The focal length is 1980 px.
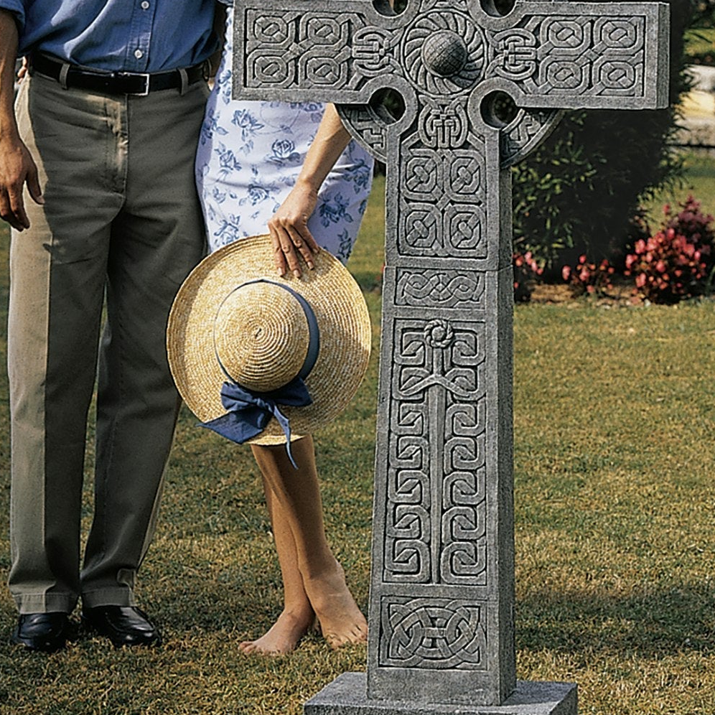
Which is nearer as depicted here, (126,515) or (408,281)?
(408,281)

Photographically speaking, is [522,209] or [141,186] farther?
[522,209]

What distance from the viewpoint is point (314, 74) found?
10.4ft

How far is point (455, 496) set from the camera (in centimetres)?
310

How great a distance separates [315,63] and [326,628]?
1.43 meters

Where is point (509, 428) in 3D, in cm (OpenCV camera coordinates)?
(24, 11, 310)

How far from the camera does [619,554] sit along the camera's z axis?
4.76 metres

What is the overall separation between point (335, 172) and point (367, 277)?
4.99 meters

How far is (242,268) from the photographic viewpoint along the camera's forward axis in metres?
3.82

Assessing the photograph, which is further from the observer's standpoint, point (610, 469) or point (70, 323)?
point (610, 469)

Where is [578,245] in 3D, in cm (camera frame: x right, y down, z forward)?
(97, -49, 864)

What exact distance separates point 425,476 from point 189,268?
1273 mm

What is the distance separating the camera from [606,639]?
4.16 meters

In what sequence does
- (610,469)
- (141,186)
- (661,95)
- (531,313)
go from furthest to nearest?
(531,313) → (610,469) → (141,186) → (661,95)

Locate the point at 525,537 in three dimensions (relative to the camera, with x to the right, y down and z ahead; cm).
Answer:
(42, 44, 492)

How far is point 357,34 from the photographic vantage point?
3.13 m

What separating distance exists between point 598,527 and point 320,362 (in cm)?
148

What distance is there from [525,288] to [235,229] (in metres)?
4.60

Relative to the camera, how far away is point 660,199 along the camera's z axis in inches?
434

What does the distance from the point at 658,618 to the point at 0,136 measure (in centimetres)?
173

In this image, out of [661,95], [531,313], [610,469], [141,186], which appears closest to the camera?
[661,95]

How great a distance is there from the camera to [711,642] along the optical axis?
13.6 ft

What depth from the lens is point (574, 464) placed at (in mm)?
5629
